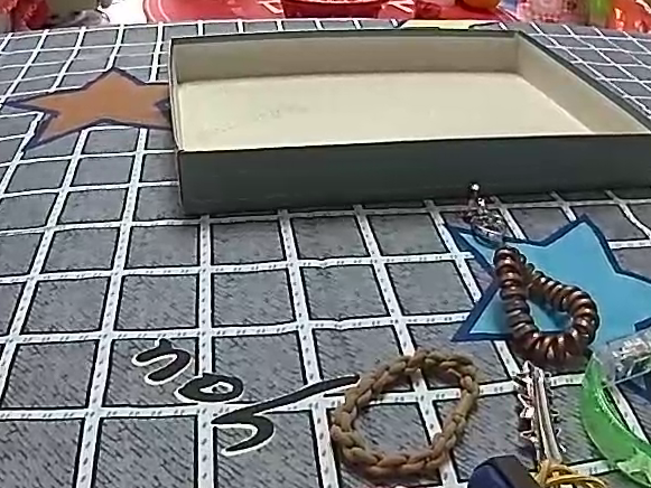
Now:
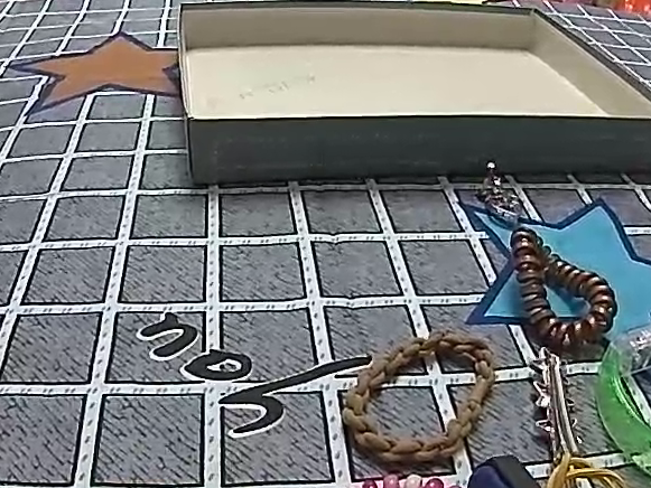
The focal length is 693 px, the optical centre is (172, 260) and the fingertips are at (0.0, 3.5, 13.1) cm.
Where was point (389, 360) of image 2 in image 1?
[376, 378]
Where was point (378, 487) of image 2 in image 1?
out of view
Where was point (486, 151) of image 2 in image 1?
[471, 173]
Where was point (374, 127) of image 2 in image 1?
[361, 153]
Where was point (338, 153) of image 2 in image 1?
[326, 181]
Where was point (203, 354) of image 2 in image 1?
[196, 377]
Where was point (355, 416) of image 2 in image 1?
[343, 433]
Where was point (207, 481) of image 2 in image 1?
out of view
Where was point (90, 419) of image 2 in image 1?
[88, 441]
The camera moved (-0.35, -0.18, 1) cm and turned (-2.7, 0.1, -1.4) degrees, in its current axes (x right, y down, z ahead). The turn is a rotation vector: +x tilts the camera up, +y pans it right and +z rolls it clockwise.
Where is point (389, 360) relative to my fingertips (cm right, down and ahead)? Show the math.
Same point in image 1: (376, 378)
Lens distortion: too large to triangulate
Depth by eye ~ 22.7 cm
Right of the camera ~ 7.4 cm
Down from the camera ~ 3.4 cm
From the fingertips = (right, down, depth) - fingertips = (7.4, 3.4, 22.7) - (0.0, 3.5, 13.1) = (7.4, -0.1, 9.6) cm
Between the fingers? no
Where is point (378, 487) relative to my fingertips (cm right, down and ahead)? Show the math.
Same point in image 1: out of view, so can't triangulate
Depth by eye ~ 18.5 cm
Right of the camera ~ 5.9 cm
Down from the camera ~ 6.5 cm
From the fingertips = (right, down, depth) - fingertips = (5.9, 6.5, 18.5) - (0.0, 3.5, 13.1) = (5.9, 3.0, 5.4) cm
Between the fingers? no
